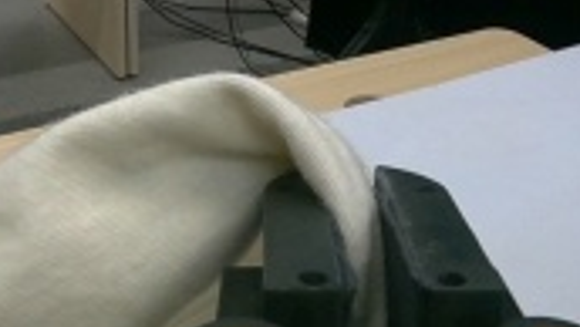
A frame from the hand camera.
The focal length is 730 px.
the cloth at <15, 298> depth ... 104 mm
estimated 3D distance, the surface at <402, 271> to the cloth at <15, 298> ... 56 mm
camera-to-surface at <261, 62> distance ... 2003 mm
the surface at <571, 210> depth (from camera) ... 484 mm
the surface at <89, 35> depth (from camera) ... 2028 mm
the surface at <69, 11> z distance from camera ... 2114 mm
